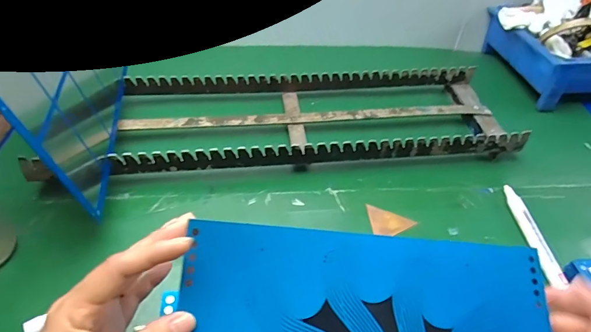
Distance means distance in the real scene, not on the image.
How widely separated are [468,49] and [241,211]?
56.7cm

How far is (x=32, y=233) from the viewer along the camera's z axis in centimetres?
41.7

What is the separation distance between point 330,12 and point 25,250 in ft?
2.09

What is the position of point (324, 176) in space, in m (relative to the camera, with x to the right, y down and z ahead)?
(0.035, 0.013, 0.483)

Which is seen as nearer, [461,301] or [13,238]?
[461,301]

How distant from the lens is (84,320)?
0.23 meters

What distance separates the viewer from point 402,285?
280 mm

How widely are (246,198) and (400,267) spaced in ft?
0.70

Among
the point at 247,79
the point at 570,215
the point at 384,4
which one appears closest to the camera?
the point at 570,215

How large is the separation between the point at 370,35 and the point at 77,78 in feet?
1.90

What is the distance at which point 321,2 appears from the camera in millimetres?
777

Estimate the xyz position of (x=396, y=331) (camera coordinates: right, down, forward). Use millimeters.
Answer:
(68, 112, 272)

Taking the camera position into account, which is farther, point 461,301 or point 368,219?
point 368,219

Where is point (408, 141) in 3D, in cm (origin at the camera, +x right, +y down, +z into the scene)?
(13.3, -2.9, 47.4)

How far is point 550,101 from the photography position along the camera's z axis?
59.3 centimetres

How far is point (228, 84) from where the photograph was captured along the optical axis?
0.56 metres

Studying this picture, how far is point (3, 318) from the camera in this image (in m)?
0.35

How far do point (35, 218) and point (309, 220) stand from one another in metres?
0.29

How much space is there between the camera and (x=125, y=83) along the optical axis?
54.8 cm

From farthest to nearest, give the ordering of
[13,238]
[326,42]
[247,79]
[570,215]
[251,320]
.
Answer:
1. [326,42]
2. [247,79]
3. [570,215]
4. [13,238]
5. [251,320]

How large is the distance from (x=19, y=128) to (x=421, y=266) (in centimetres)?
30.9

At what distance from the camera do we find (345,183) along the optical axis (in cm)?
47.4

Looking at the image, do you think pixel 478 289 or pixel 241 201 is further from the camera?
pixel 241 201
